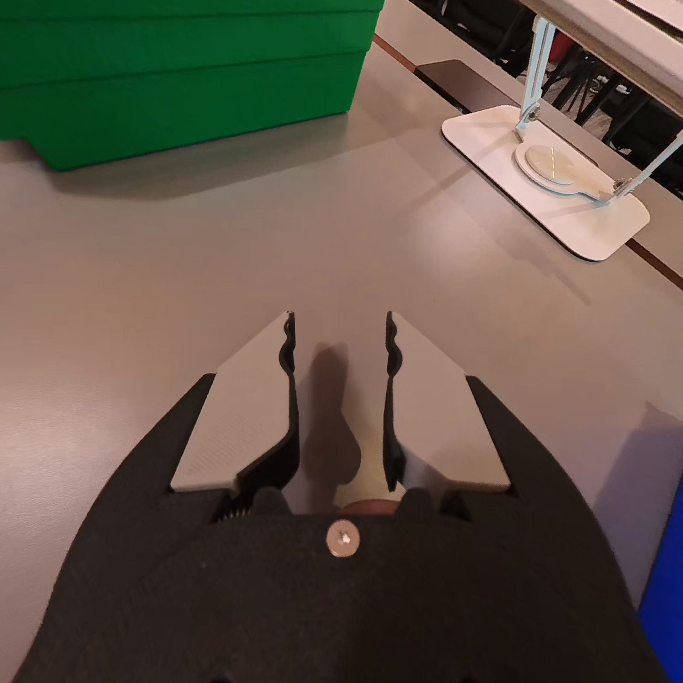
Compute the depth difference, pixel x=590, y=178 minus pixel x=539, y=40. -> I'd say 0.079m.
What's the z-distance of pixel x=411, y=136 from the camera? -> Approximately 0.309m.
From the camera's point of view, how much farther is pixel x=353, y=59 than pixel x=676, y=677? -> Pixel x=353, y=59 sits 0.134m further back.
How much distance separates the camera from pixel x=451, y=200? -> I'd estimate 0.274m.
Pixel x=16, y=320 is how far from the camera? -> Roughly 0.153m.
Based on this photo, what's the distance between pixel x=676, y=677 and pixel x=411, y=136? -> Straight line: 0.414m.
